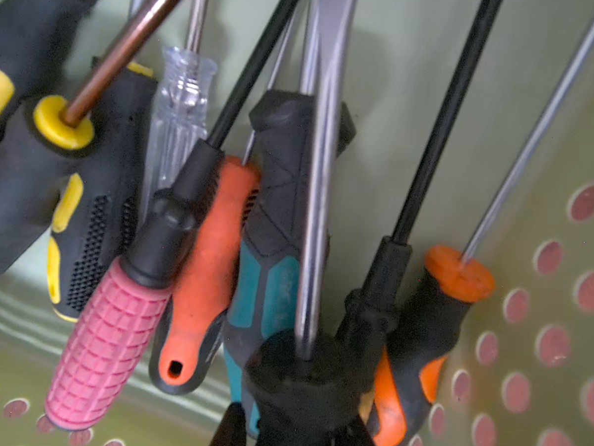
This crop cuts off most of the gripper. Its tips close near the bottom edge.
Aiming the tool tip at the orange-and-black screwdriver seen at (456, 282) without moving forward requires 4.8 centimeters to the right and 2.9 centimeters up.
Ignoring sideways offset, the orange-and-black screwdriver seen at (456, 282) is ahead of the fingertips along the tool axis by 2.3 centimeters.
